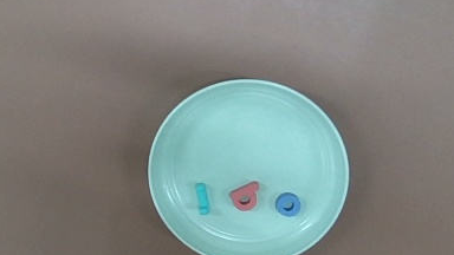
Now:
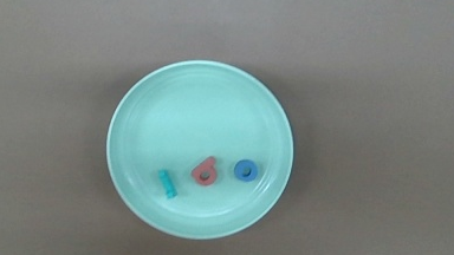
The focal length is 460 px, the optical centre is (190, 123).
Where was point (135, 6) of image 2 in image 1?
[216, 8]
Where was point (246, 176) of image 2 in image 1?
[287, 210]
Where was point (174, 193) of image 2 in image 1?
[208, 209]
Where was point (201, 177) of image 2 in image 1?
[240, 200]
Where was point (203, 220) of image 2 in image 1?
[231, 244]
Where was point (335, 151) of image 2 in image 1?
[385, 206]
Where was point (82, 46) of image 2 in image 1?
[149, 36]
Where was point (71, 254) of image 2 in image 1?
[84, 245]
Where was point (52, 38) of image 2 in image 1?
[119, 21]
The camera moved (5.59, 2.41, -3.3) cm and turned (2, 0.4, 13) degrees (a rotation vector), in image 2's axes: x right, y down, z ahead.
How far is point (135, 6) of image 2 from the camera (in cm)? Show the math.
In image 1: (216, 8)
Lens distortion: small
Corrected for the turn = (216, 8) rotated by (-2, -0.4, -13) degrees = (188, 22)
Shift in x = 188 − 135 = 53 px
Pixels from centre = 188 − 190 = -2 px
Depth = (focal length × move right − pixels from centre × move ahead) / shift = (460 × 5.59 − (-2) × (-3.3)) / 53 = (2571.4 − 6.6) / 53 = 2564.8 / 53 = 48.4 cm
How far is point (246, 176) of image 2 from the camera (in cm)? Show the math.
In image 1: (287, 210)
Lens distortion: small
Corrected for the turn = (287, 210) rotated by (-2, -0.4, -13) degrees = (303, 203)
Shift in x = 303 − 246 = 57 px
Pixels from centre = 303 − 190 = 113 px
Depth = (focal length × move right − pixels from centre × move ahead) / shift = (460 × 5.59 − 113 × (-3.3)) / 57 = (2571.4 − (-372.9)) / 57 = 2944.3 / 57 = 51.7 cm
